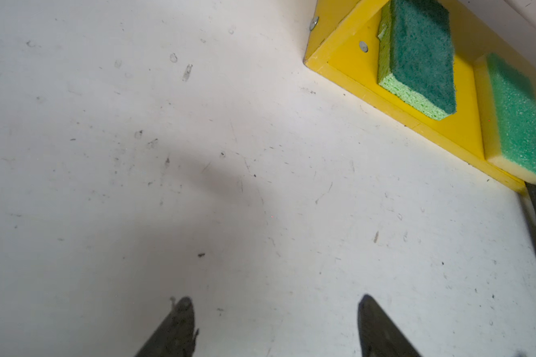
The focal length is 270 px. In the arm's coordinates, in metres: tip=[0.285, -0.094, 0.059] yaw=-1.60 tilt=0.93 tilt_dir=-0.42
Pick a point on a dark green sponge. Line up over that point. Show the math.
Dark green sponge: pixel (419, 49)
Going straight down, the gripper lands at: (230, 294)
Error right in the image ~ 0.138 m
Error up in the image ~ 0.166 m
Image right, in the arm's axes = (cos(yaw), sin(yaw)) = (cos(-1.60), sin(-1.60)) = (-0.029, -1.000)
Image up, in the arm's axes = (-sin(yaw), cos(yaw)) = (1.000, -0.029)
Move = error right * image right + error up * image up = 0.138 * (-0.029, -1.000) + 0.166 * (1.000, -0.029) = (0.162, -0.143) m
New position = tip + move = (0.285, -0.094) + (0.162, -0.143) = (0.447, -0.237) m
Distance to move = sqrt(0.162**2 + (-0.143)**2) = 0.216 m
Lined up already (within 0.02 m)? 0.216 >= 0.02, so no
